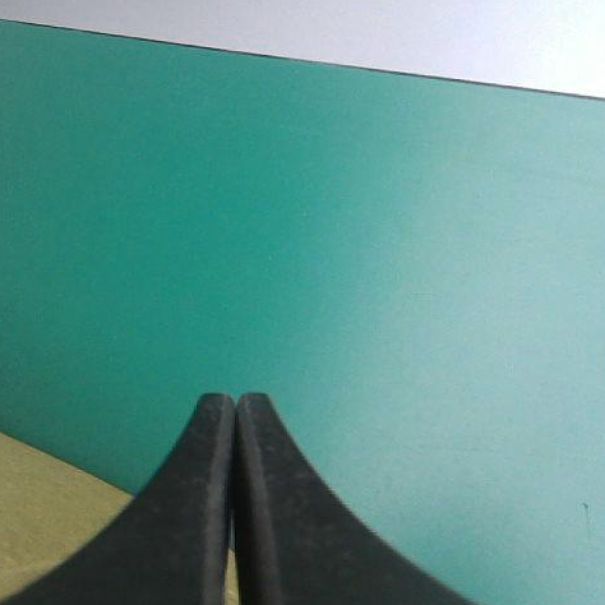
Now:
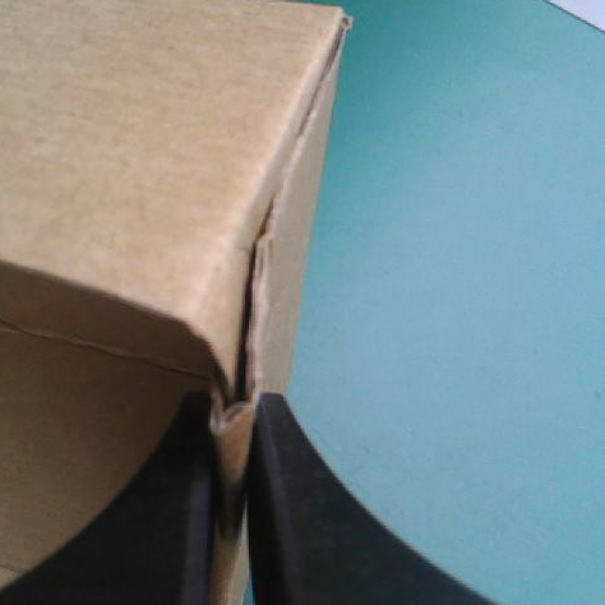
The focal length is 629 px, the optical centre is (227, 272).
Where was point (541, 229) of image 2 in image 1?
[458, 306]
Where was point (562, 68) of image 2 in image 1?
[437, 121]
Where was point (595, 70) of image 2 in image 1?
[473, 108]
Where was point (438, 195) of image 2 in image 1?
[346, 308]
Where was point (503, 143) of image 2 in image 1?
[396, 228]
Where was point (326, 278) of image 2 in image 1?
hidden
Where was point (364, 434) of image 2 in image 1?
hidden
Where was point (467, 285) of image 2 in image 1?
[398, 395]
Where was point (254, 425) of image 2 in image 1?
on the gripper
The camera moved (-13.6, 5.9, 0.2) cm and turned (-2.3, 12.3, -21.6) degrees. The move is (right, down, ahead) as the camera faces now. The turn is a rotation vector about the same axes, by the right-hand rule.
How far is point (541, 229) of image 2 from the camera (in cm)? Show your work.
In image 1: (458, 306)
Lens distortion: small
Corrected for the turn = (458, 306) rotated by (2.3, -12.3, 21.6) degrees = (294, 334)
Disparity in x = 294 − 541 = -247 px
Pixels from centre = 294 − 227 = 67 px
Depth = (focal length × move right − pixels from centre × move ahead) / disparity = (629 × (-13.6) − 67 × 0.2) / (-247) = (-8554.4 − 13.4) / (-247) = -8567.8 / (-247) = 34.7 cm
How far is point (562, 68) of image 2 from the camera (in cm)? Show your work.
In image 1: (437, 121)
Lens distortion: small
Corrected for the turn = (437, 121) rotated by (2.3, -12.3, 21.6) degrees = (342, 163)
Disparity in x = 342 − 562 = -220 px
Pixels from centre = 342 − 227 = 115 px
Depth = (focal length × move right − pixels from centre × move ahead) / disparity = (629 × (-13.6) − 115 × 0.2) / (-220) = (-8554.4 − 23) / (-220) = -8577.4 / (-220) = 39.0 cm
